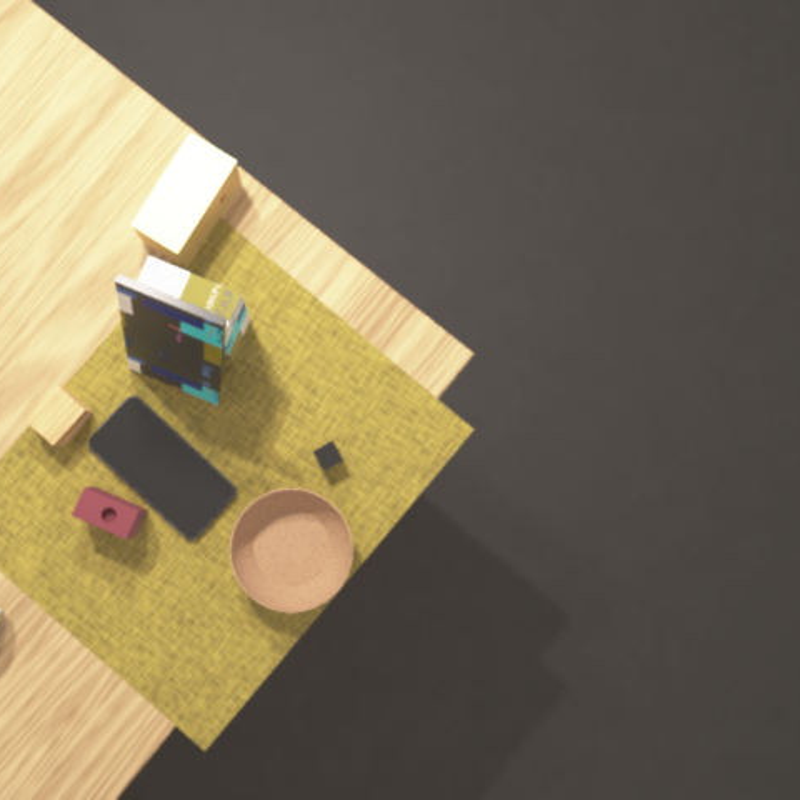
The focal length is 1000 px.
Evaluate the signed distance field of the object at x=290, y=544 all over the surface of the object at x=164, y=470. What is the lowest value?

3 cm.

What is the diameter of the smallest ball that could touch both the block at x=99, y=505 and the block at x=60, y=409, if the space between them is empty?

6 cm.

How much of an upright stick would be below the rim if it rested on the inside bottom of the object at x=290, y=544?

4 cm.

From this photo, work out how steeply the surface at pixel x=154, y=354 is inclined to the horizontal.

74°.

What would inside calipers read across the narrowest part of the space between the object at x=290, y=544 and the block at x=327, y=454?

3 cm.

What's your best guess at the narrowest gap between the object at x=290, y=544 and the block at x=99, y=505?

10 cm.

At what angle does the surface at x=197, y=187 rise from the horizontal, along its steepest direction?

0°.

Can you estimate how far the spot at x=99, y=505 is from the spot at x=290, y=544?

20 cm.

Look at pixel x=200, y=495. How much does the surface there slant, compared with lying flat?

0°.

